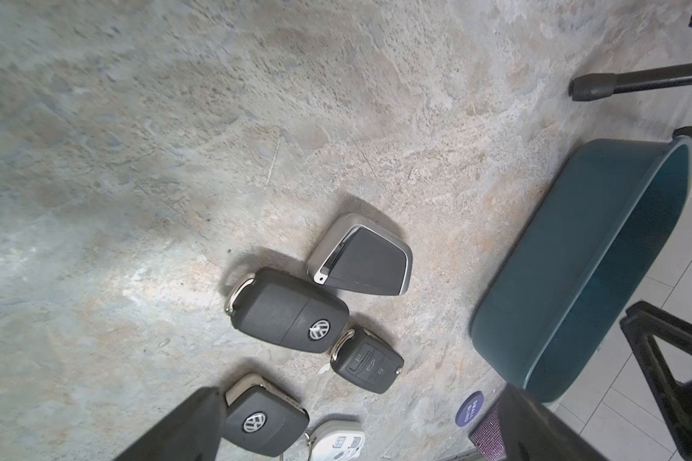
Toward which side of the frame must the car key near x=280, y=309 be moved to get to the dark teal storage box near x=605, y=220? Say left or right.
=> right
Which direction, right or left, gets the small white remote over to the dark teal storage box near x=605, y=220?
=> right
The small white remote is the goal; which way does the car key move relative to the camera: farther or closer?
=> farther
